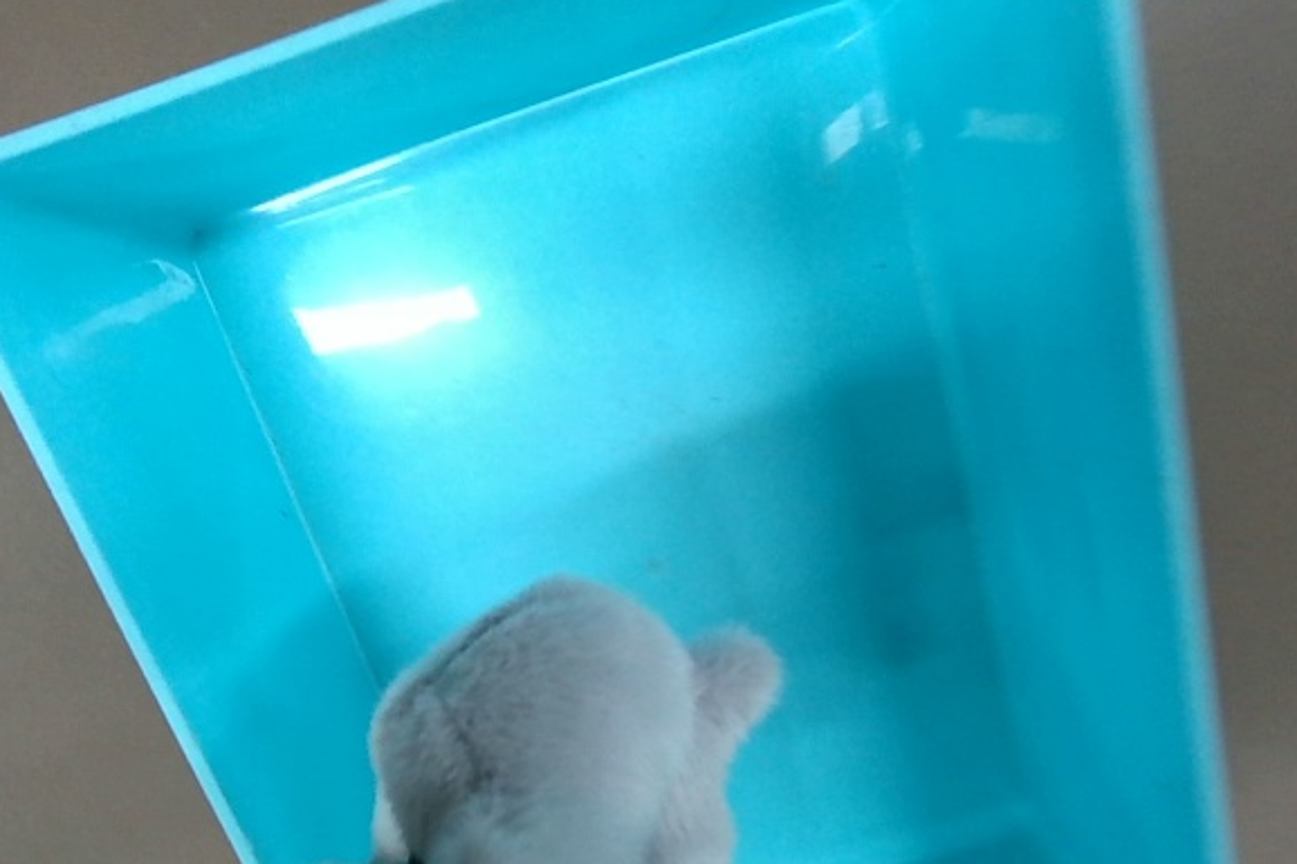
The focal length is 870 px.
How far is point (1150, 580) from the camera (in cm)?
21.5
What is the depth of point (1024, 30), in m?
0.20
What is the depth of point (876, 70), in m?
0.26
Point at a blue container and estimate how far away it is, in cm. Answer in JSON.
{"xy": [732, 301], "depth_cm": 28.0}
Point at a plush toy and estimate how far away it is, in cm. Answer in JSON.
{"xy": [553, 750], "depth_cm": 13.3}
